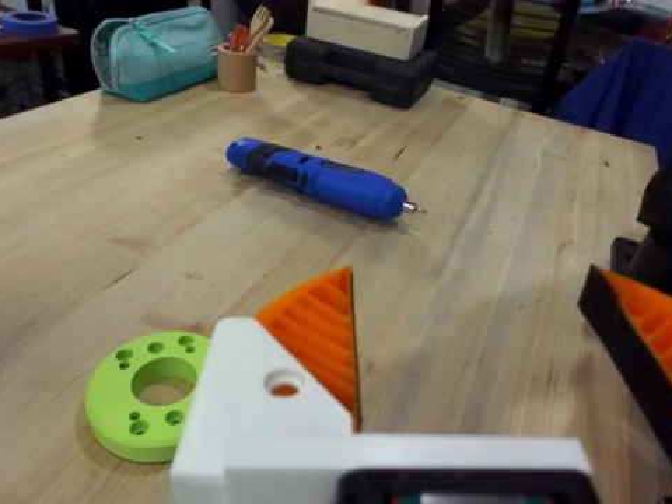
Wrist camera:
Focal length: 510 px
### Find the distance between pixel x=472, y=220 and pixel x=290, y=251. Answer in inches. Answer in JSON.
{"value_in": 7.7}

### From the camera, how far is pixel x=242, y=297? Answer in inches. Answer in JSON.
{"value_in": 14.7}

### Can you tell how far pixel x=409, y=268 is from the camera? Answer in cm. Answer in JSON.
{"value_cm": 43.1}

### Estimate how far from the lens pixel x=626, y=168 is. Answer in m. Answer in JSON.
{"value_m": 0.675}

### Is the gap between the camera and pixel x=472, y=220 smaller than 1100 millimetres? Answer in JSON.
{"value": true}

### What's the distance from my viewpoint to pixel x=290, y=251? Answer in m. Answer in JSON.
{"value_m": 0.429}

